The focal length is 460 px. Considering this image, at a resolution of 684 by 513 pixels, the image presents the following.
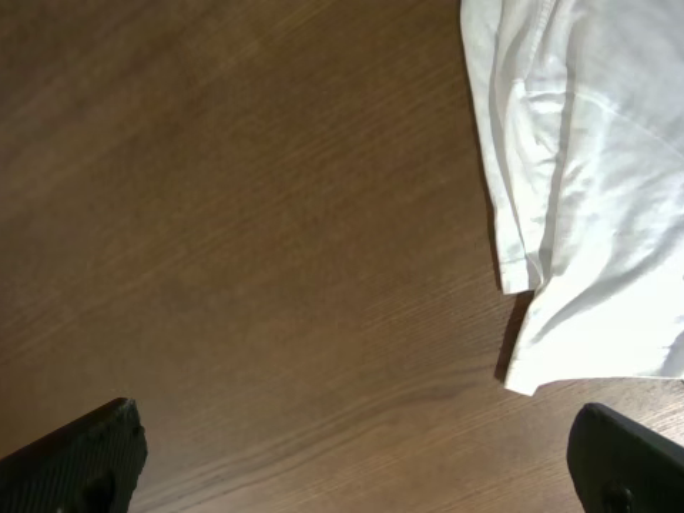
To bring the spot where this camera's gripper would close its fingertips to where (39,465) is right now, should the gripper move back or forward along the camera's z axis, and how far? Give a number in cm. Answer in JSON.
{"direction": "back", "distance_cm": 2.8}

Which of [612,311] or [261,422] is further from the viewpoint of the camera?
[261,422]

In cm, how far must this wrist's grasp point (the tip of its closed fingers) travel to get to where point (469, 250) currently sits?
23.5

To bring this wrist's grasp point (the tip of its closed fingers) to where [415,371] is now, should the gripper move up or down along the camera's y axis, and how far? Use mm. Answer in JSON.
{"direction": "down", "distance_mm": 47}

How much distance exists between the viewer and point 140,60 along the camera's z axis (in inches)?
13.12

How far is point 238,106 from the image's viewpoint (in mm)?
326

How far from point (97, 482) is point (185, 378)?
290 millimetres

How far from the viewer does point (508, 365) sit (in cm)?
31.6

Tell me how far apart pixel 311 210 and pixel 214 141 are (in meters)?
0.085

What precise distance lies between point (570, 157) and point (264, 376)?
0.851 ft

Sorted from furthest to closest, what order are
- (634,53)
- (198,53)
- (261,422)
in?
(261,422) > (198,53) > (634,53)

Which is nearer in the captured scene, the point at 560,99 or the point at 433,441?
the point at 560,99

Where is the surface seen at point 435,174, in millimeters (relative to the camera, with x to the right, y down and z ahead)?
(63, -55, 309)

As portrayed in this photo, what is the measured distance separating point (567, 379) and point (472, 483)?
0.334ft

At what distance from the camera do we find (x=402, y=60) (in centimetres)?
30.5

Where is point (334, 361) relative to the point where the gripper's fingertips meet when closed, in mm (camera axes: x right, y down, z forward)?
(-8, 41, 240)

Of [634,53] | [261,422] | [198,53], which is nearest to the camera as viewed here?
[634,53]

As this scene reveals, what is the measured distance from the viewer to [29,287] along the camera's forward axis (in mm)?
368

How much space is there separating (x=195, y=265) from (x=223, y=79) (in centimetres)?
13.5

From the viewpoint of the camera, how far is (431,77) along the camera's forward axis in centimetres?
30.3

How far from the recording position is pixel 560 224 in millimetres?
292

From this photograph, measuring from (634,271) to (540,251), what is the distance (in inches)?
2.30

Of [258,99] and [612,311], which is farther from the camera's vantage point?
[258,99]

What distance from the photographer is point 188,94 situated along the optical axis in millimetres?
330

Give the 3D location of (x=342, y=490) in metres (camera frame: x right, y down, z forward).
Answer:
(0.001, 0.175, 0.345)

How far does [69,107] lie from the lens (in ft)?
1.136

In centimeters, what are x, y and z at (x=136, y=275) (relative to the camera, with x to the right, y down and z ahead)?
(-15.5, 1.4, 35.2)
